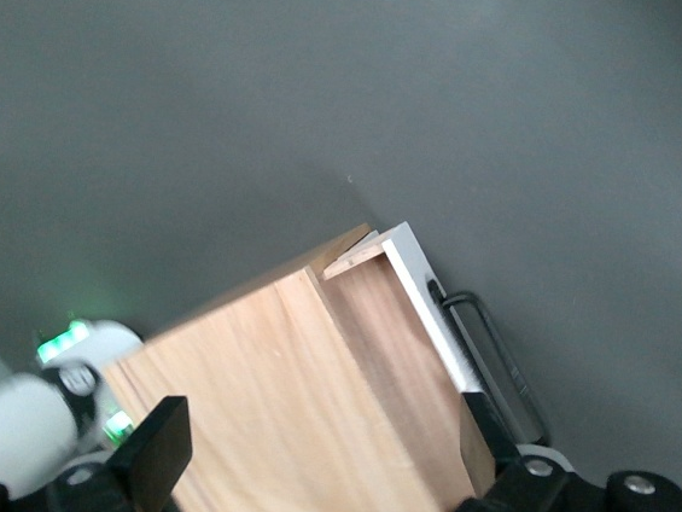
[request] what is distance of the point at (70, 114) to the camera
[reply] 26.3 inches
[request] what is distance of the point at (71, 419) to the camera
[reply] 23.8 inches
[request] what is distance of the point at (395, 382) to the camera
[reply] 17.8 inches
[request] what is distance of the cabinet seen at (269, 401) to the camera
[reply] 16.8 inches
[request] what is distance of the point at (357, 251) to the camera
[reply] 16.0 inches
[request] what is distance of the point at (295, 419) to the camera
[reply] 16.6 inches
